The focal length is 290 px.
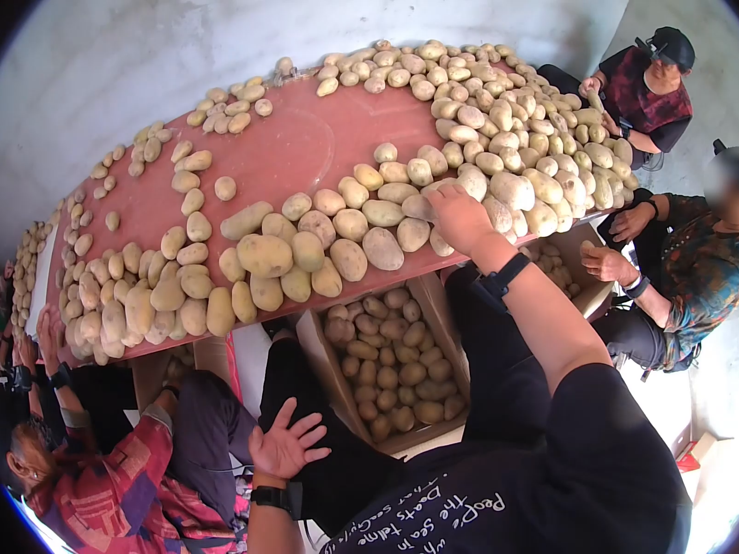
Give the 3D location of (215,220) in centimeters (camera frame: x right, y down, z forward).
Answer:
(-34.4, -12.2, 55.7)

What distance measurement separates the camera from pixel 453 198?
0.409 meters

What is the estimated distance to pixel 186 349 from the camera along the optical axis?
0.808 m

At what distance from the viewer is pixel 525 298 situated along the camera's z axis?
0.332m

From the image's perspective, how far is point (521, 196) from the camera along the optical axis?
456 millimetres

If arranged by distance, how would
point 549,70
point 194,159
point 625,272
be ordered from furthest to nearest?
point 549,70 → point 194,159 → point 625,272

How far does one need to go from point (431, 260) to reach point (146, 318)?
0.537 m

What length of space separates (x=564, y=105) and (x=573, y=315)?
71.2 centimetres

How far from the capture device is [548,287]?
311 millimetres

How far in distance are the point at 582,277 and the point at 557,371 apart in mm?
771

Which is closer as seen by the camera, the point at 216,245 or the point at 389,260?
the point at 389,260

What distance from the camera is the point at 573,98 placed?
577 millimetres

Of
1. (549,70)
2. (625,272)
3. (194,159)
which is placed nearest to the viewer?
(625,272)

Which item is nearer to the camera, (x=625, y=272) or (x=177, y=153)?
(x=625, y=272)

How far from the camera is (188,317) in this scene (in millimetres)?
427

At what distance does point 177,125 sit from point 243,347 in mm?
782

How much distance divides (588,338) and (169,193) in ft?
2.957

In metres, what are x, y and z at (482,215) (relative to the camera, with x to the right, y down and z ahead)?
(0.167, -0.091, 0.392)

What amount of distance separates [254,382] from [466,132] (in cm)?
94.0

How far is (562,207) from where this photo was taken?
495mm

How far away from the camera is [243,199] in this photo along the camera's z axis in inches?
22.62

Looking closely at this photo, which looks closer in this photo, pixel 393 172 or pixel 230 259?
pixel 230 259

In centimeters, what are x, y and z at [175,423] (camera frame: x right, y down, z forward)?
(-42.2, 31.6, 44.6)
